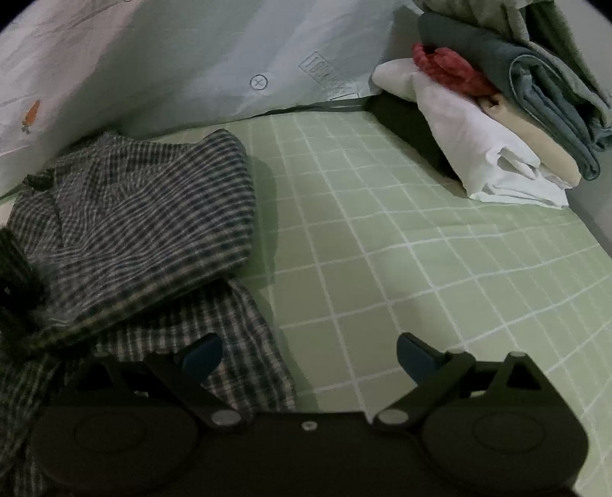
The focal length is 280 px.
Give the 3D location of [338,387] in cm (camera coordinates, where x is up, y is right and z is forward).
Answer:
(-6.8, 1.3, 14.9)

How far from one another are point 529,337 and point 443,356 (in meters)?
0.13

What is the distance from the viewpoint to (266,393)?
0.14 metres

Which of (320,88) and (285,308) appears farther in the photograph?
(320,88)

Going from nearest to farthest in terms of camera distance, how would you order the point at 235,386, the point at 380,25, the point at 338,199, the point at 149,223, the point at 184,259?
the point at 235,386 → the point at 184,259 → the point at 149,223 → the point at 338,199 → the point at 380,25

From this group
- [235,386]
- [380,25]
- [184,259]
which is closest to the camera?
[235,386]

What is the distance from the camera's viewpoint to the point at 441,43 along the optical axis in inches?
9.02

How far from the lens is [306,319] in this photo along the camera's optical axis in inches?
7.02

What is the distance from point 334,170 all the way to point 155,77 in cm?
32.5

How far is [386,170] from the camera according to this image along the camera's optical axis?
1.020ft

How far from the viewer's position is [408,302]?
18.5cm

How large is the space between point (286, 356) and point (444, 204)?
0.702 feet

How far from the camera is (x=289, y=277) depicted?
201 mm

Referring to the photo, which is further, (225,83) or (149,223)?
(225,83)

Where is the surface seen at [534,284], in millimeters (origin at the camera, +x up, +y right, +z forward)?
(-17, 189, 193)

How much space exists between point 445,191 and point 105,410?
1.070ft

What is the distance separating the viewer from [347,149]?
34.5 centimetres

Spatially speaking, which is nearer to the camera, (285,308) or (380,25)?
(285,308)

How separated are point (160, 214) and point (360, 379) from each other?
0.20m

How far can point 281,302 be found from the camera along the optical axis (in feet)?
0.61

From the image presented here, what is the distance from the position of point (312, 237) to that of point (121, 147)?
0.31 metres

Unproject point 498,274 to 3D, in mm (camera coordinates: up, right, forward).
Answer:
(-8, 152, 201)

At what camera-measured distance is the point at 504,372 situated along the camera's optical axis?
0.07 metres
